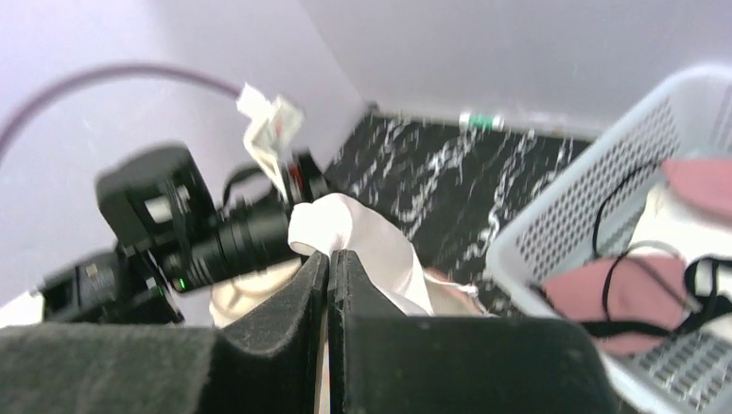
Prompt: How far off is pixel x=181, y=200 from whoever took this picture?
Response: 28.5 cm.

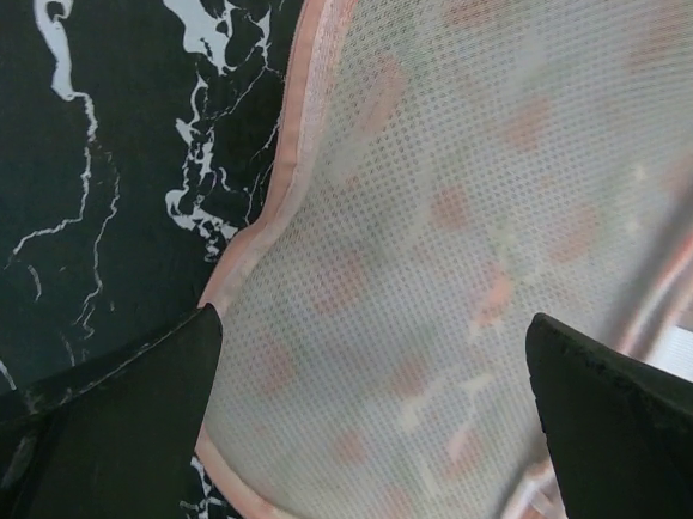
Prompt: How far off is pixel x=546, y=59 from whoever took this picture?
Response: 18.1 cm.

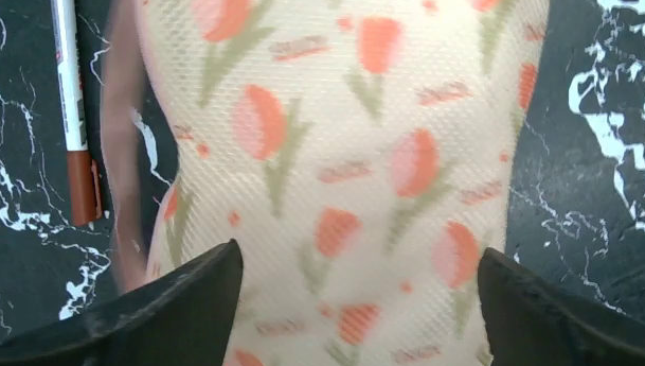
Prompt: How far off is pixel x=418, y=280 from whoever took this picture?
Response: 20.1 cm.

